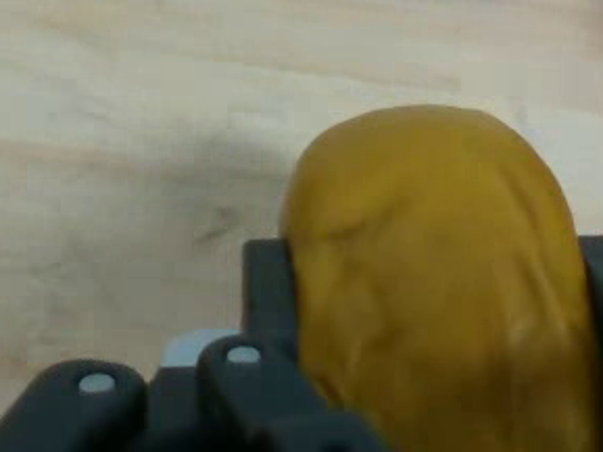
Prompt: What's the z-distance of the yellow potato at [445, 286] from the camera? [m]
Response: ~0.171 metres.

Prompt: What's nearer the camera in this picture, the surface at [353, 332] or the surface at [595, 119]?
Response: The surface at [353, 332].

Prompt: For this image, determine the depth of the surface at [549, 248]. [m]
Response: ~0.178 metres.

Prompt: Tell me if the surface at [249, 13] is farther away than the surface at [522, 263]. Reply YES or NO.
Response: YES.

